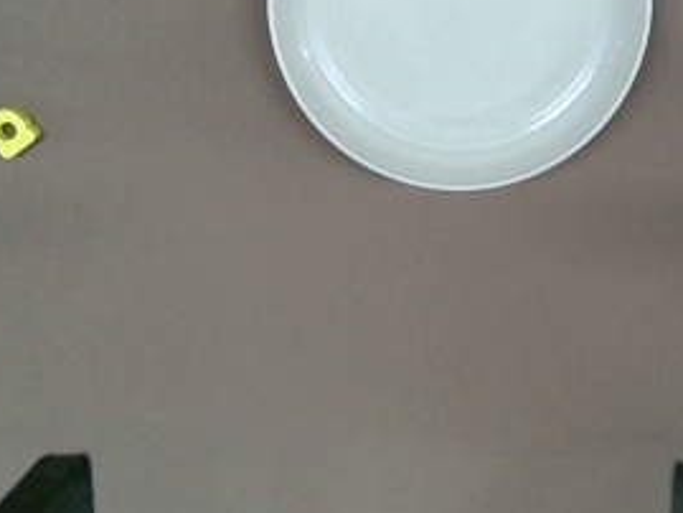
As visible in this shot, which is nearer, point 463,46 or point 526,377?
point 463,46

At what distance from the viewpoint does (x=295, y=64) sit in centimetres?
51.8

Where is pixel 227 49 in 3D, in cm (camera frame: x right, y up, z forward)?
(-6.2, 11.4, 54.0)

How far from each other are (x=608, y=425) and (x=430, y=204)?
0.181 meters

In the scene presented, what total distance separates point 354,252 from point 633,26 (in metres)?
0.206

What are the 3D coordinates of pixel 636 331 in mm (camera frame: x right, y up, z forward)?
(176, -45, 581)

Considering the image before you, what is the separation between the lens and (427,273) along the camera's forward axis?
0.581 meters

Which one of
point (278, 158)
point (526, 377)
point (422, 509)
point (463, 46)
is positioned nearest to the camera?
point (463, 46)

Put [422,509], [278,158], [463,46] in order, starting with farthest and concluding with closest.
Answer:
[422,509] > [278,158] > [463,46]

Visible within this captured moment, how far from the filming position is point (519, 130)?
53.0cm

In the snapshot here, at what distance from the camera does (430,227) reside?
22.40 inches

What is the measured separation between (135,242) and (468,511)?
0.880ft

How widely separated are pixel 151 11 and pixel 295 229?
0.147 metres

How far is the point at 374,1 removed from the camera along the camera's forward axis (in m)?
0.512

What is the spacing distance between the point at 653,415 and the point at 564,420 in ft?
0.180

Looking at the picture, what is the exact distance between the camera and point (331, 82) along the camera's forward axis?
528mm

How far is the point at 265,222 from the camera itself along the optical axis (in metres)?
0.579

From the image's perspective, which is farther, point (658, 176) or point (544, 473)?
point (544, 473)

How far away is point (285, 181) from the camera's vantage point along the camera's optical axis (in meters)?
0.567

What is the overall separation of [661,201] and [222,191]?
0.251 m

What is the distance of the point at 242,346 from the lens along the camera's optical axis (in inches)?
24.15

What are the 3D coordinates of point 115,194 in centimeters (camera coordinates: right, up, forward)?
(-12.8, 3.7, 58.2)

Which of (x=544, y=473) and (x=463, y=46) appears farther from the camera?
(x=544, y=473)
